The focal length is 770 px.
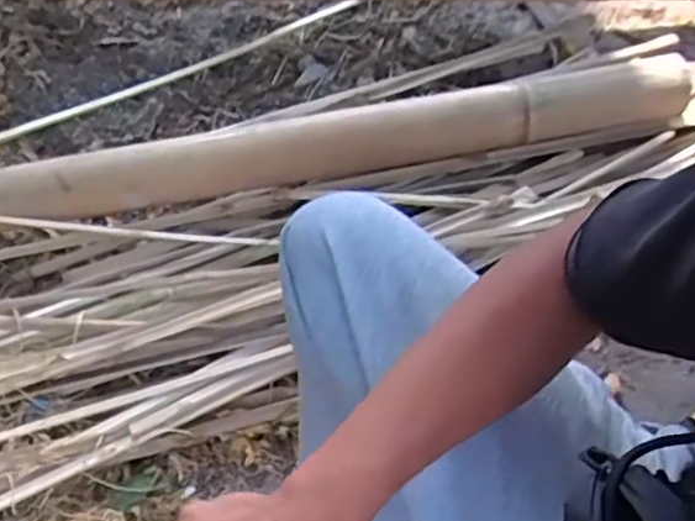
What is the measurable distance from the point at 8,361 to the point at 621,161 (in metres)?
0.827

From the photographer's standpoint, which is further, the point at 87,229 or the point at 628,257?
the point at 87,229

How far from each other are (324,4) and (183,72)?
0.260 meters

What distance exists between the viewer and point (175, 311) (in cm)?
91.2

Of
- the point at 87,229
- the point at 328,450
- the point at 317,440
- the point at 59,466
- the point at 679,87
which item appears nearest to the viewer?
the point at 328,450

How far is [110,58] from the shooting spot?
122.0 centimetres

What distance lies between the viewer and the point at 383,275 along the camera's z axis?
59.5cm

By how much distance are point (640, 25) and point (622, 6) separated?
43 mm

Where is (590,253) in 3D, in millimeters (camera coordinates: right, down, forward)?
(142, -4, 461)

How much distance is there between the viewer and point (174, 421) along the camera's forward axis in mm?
862

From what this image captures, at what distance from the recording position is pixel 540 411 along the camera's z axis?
0.551m

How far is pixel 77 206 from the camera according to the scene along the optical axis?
0.957 meters

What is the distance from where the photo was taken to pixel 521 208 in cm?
99.4

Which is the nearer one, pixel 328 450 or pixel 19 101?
pixel 328 450

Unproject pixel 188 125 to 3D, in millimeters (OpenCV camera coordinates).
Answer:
(-244, -206, 1174)

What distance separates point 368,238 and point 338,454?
20.2cm

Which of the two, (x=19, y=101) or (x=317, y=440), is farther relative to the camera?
(x=19, y=101)

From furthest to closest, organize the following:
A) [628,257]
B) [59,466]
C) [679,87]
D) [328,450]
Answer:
[679,87], [59,466], [328,450], [628,257]

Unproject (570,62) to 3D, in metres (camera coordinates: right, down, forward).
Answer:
(0.340, -0.302, 1.214)

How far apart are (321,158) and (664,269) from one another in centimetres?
67.1

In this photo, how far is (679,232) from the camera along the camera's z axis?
37.6cm

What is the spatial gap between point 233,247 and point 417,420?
552 mm

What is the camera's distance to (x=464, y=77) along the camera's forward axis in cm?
120.0
